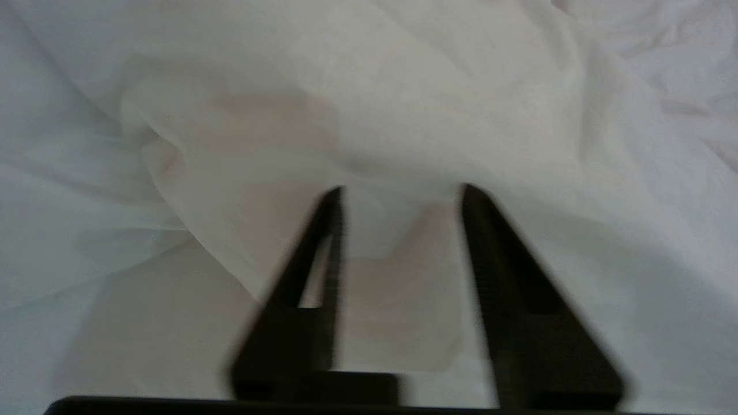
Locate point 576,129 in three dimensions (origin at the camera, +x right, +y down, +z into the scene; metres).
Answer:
(0.073, -0.029, 0.133)

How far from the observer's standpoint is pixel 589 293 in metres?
0.145

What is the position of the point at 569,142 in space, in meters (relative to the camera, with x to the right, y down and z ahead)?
(0.069, -0.024, 0.129)

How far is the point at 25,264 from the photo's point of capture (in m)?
0.162

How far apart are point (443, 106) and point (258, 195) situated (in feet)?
0.246

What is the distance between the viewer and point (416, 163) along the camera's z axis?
0.118m

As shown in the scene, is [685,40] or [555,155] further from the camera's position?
[685,40]

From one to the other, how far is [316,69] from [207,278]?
0.504 ft

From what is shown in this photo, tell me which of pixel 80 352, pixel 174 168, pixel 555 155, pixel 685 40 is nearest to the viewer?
pixel 555 155

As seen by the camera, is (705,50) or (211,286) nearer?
(211,286)

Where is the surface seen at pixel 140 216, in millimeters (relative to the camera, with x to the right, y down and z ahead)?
(-110, 2, 180)

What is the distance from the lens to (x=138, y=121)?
15.0 centimetres

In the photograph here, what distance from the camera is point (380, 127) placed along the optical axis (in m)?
0.119

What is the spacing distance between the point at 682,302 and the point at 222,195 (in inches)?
7.41

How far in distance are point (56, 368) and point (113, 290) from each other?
48 millimetres

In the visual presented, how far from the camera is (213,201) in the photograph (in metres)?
0.152

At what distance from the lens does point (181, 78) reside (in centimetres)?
13.1

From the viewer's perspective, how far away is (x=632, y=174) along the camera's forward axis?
5.27 inches

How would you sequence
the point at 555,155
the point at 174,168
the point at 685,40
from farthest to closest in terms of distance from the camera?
1. the point at 685,40
2. the point at 174,168
3. the point at 555,155

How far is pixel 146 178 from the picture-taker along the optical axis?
17.9 cm

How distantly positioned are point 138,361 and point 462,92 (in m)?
0.218

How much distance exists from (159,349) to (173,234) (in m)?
0.065

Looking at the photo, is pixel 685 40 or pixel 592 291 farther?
pixel 685 40
